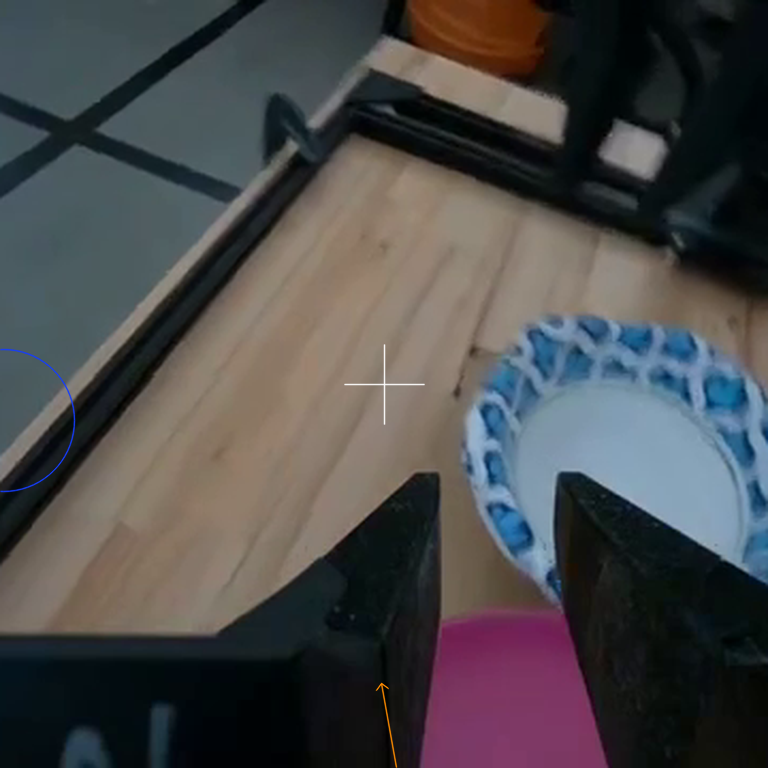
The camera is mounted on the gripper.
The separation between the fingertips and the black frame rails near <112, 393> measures 14.4 in.
